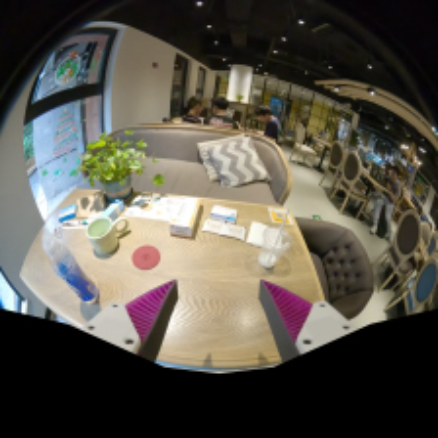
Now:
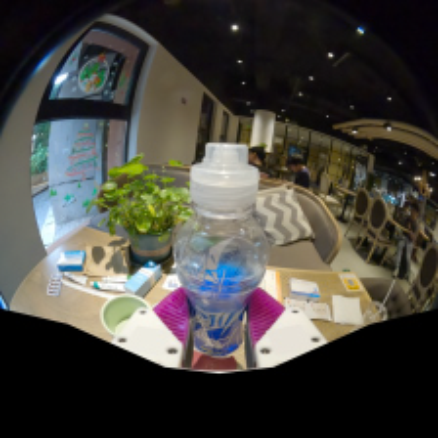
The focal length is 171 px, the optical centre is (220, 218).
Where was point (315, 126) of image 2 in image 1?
[296, 80]
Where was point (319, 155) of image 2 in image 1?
[302, 107]
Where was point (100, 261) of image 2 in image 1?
[86, 206]
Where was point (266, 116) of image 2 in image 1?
[243, 70]
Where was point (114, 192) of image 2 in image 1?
[91, 159]
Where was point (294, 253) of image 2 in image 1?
[247, 192]
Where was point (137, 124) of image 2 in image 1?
[110, 95]
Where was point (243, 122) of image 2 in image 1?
[221, 75]
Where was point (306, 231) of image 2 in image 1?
[260, 174]
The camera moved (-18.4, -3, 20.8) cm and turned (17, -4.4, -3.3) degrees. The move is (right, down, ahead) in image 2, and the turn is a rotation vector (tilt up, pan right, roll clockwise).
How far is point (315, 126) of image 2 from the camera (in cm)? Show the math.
Match in image 1: (296, 80)
Lens distortion: too large to triangulate
Estimated depth: about 456.7 cm
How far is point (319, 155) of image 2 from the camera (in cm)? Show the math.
Match in image 1: (302, 107)
Lens distortion: too large to triangulate
Estimated depth: about 524.4 cm
